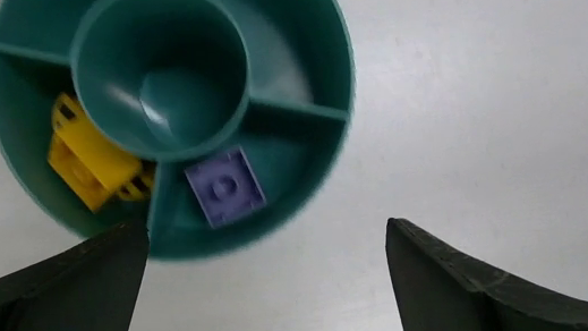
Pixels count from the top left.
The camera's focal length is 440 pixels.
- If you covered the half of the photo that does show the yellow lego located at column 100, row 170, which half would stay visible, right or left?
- right
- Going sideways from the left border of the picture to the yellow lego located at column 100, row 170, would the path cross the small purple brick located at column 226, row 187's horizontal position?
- no
